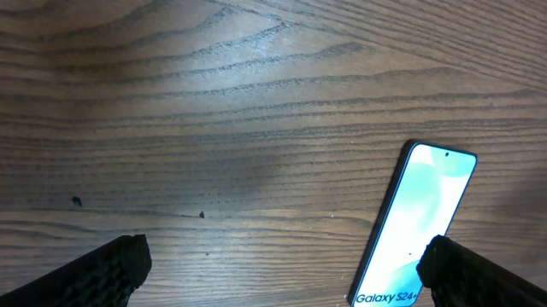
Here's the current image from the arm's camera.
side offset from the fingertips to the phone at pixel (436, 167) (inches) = right: 5.1
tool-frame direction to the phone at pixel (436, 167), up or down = down
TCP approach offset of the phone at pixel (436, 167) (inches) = 4.8
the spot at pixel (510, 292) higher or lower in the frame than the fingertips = lower
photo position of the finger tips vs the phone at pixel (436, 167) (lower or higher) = lower
